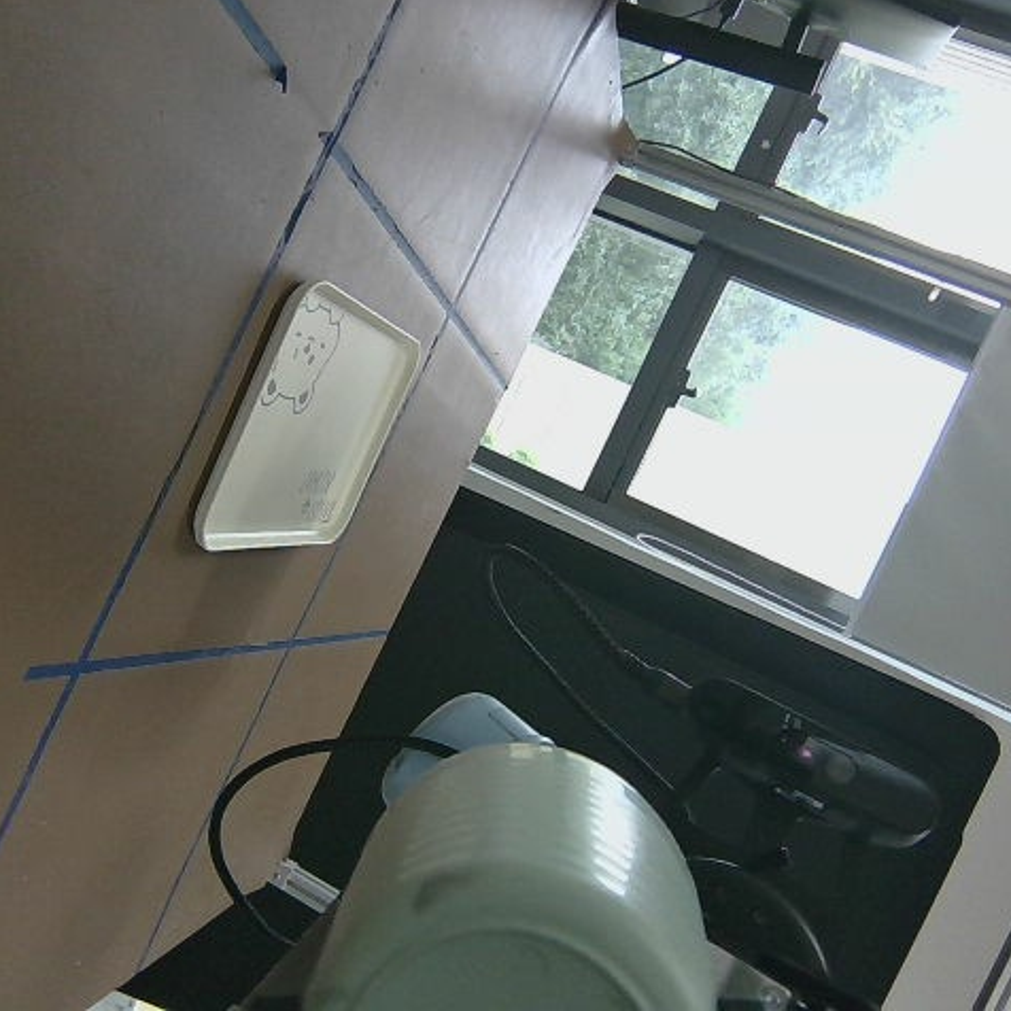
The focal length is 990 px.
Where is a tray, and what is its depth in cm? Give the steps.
Position in the image: (336, 372)
Endpoints: (259, 546), (364, 307)
Apparent size = √((364 − 259)² + (546 − 307)²) = 261 px
True size ≈ 22.3 cm
Distance from the camera = focal length × true size ÷ apparent size = 990 × 22.3 ÷ 261 = 84.6 cm
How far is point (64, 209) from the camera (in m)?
0.469
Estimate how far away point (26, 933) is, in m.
0.772
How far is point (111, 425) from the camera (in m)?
0.580
